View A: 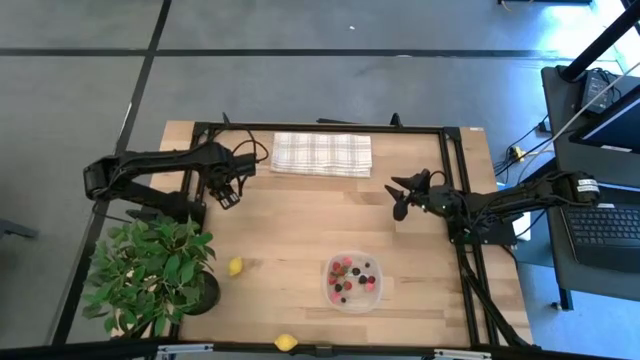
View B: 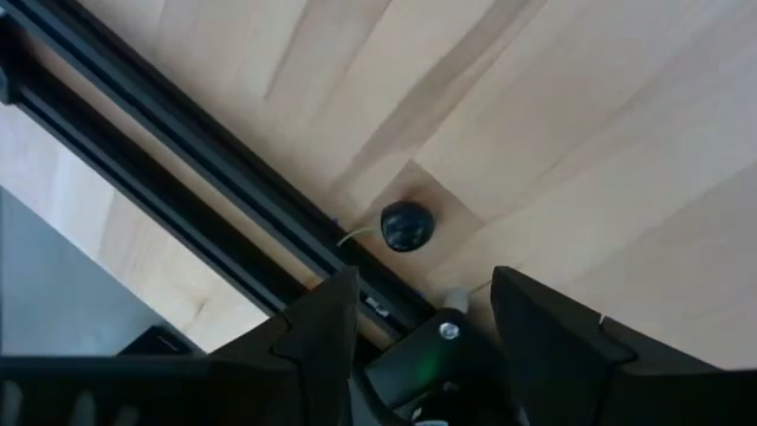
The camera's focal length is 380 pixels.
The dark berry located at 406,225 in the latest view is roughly 2 cm across.
